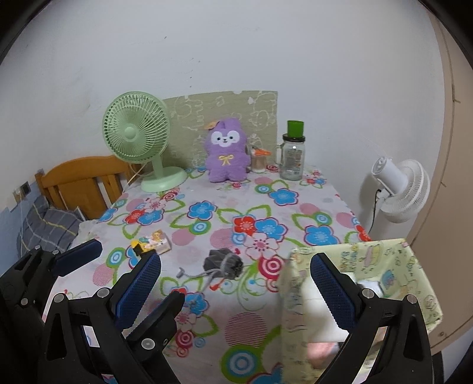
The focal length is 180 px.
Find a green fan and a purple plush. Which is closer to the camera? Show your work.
Green fan: at (135, 124), depth ≈ 39.5 cm
Purple plush: at (227, 162), depth ≈ 55.0 cm
Compare the depths: 39.5 < 55.0
Answer: green fan
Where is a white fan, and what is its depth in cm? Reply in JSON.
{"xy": [391, 198], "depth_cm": 54.4}
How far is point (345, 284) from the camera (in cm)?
7.1
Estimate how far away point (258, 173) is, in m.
0.63
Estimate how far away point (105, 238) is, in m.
0.37
